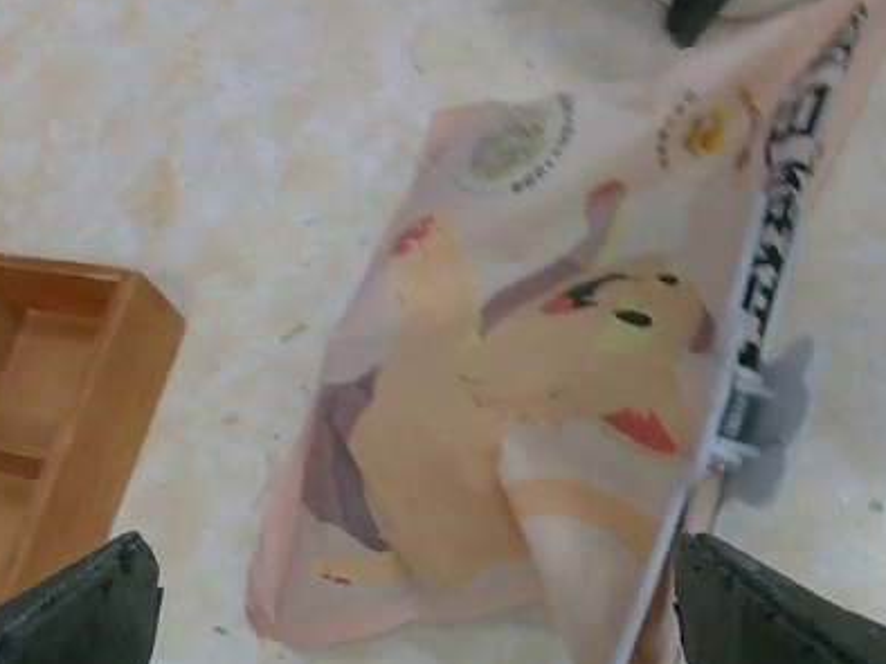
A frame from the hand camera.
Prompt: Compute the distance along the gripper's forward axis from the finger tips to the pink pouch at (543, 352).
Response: 12.6 cm

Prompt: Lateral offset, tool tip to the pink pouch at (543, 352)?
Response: right 4.0 cm

